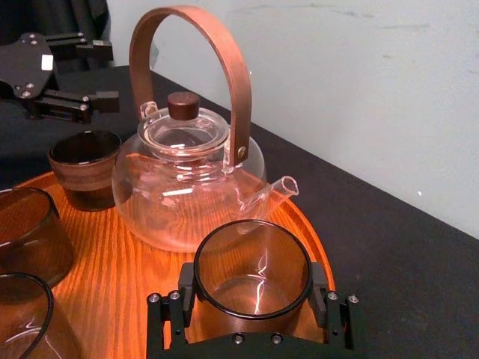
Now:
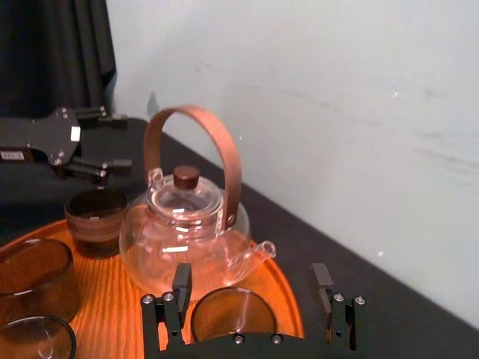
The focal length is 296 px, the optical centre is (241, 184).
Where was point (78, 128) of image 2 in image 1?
[50, 56]
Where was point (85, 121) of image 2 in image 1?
[60, 48]
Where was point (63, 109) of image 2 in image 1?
[31, 35]
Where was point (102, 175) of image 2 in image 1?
[82, 109]
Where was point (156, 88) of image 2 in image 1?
hidden
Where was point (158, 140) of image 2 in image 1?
[147, 64]
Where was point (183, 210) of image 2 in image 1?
[183, 145]
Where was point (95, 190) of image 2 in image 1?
[82, 134]
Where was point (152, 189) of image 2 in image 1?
[145, 125]
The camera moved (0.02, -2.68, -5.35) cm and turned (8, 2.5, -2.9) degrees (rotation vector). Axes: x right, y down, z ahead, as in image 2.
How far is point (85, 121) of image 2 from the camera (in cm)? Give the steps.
Same point in image 1: (60, 48)
Lens distortion: small
With the camera's turn undone = (60, 48) rotated by (-8, -2.5, 2.9) degrees = (58, 84)
Shift in y = 84 − 121 = -37 px
Pixels from centre = 84 − 184 = -100 px
Depth = (focal length × move down − pixels from centre × move ahead) / shift = (296 × (-2.68) − (-100) × (-5.35)) / (-37) = (-793.28 − 535) / (-37) = -1328.28 / (-37) = 35.9 cm
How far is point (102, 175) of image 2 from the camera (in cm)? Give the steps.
Same point in image 1: (82, 109)
Lens distortion: small
With the camera's turn undone = (82, 109) rotated by (-8, -2.5, 2.9) degrees = (73, 142)
Shift in y = 142 − 175 = -33 px
Pixels from centre = 142 − 184 = -42 px
Depth = (focal length × move down − pixels from centre × move ahead) / shift = (296 × (-2.68) − (-42) × (-5.35)) / (-33) = (-793.28 − 224.7) / (-33) = -1017.98 / (-33) = 30.8 cm
